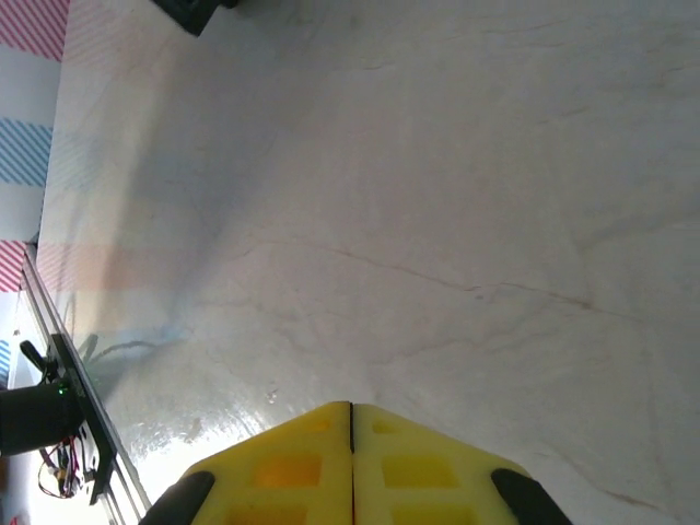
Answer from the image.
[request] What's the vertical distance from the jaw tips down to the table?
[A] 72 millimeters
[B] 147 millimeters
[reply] A
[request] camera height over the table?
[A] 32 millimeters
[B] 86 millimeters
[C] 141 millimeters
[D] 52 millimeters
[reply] C
